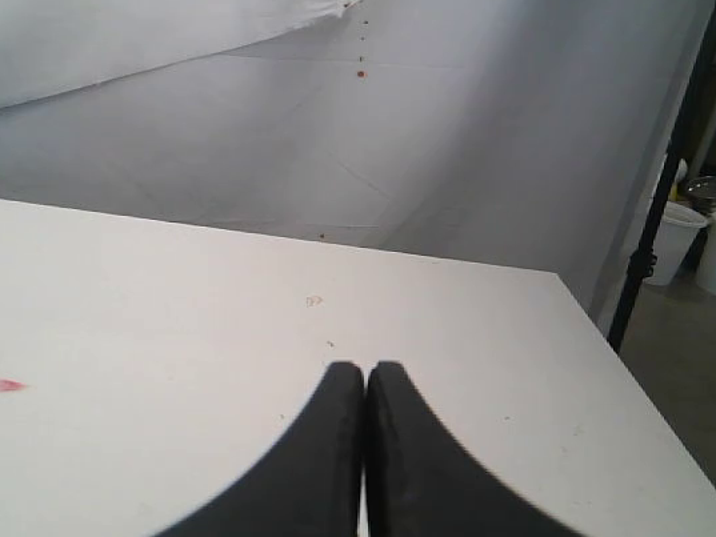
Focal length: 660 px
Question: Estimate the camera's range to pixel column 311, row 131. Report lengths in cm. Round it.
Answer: 94 centimeters

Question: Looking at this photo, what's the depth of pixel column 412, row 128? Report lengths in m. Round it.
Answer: 0.95 meters

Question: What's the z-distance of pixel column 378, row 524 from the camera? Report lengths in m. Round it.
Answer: 0.09 meters

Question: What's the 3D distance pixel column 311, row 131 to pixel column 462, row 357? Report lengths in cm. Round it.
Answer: 50 centimeters

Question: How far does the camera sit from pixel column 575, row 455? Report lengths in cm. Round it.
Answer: 46 centimeters

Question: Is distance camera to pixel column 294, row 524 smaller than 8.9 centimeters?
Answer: yes

